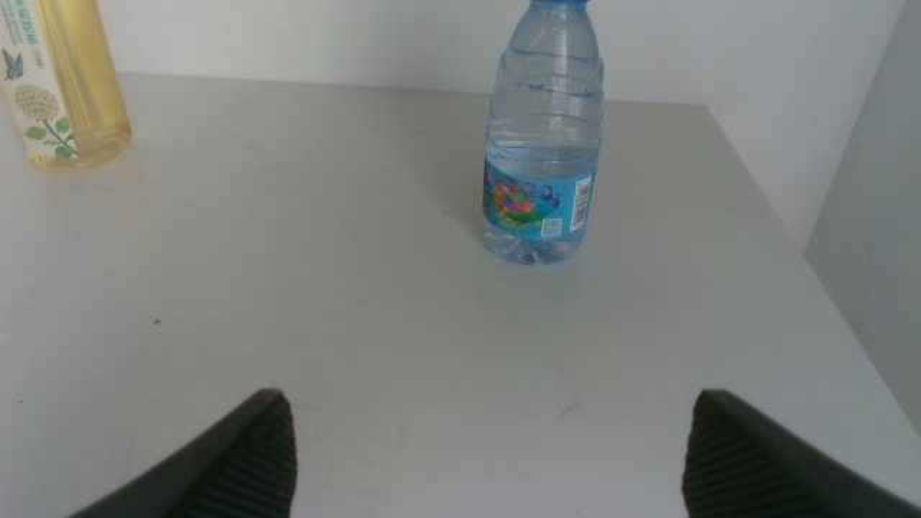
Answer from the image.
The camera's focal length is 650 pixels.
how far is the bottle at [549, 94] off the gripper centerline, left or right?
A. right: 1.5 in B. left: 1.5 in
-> A
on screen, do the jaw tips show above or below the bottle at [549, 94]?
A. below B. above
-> A
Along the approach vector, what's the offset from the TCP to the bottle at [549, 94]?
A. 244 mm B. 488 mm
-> A
